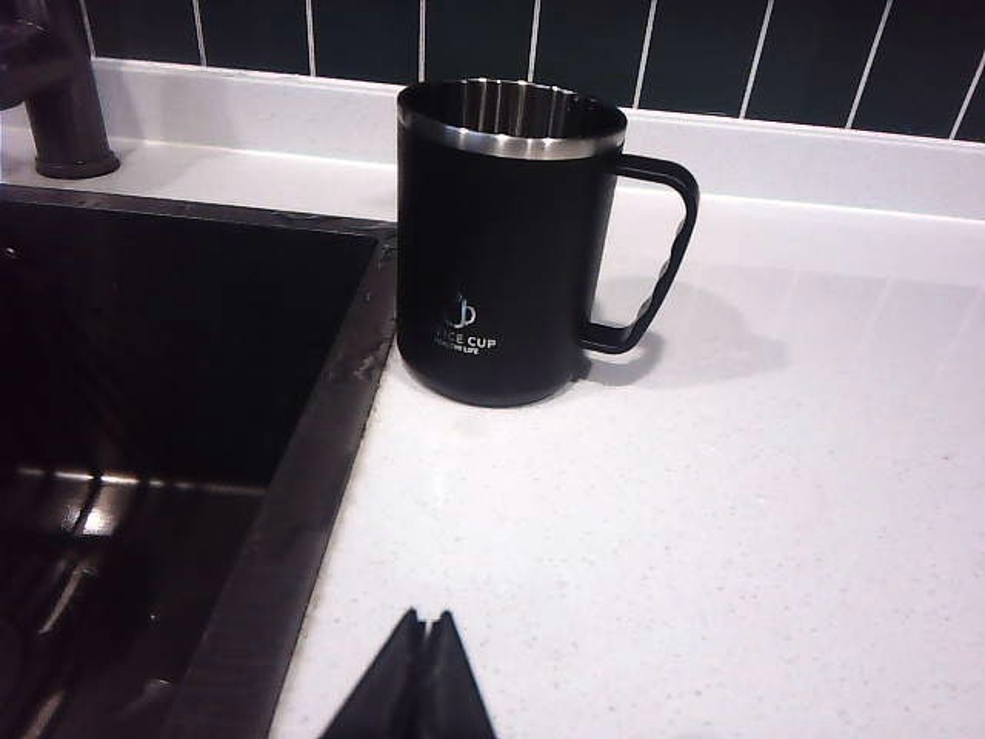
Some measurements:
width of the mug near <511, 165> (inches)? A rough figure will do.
The real-world width of the mug near <511, 165> is close to 4 inches.

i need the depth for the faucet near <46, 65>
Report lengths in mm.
The faucet near <46, 65> is at a depth of 402 millimeters.

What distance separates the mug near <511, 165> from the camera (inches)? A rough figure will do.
The z-distance from the camera to the mug near <511, 165> is 9 inches.

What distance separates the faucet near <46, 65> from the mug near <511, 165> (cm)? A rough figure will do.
The faucet near <46, 65> and the mug near <511, 165> are 33 centimeters apart.

